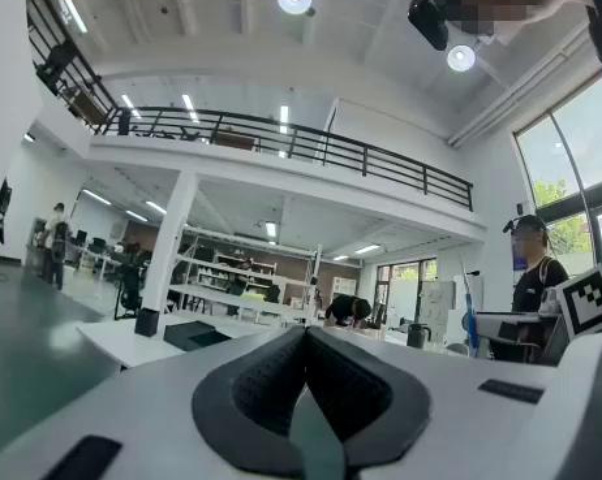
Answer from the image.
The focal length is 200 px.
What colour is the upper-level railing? The railing is black.
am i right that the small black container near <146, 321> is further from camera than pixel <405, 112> no
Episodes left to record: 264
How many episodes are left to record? There are 264 episodes left to record.
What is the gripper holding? Nothing visible
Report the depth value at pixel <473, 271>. about 331 cm
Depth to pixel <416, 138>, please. about 373 cm
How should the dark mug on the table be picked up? Grip it gently and keep it upright in case there is liquid inside.
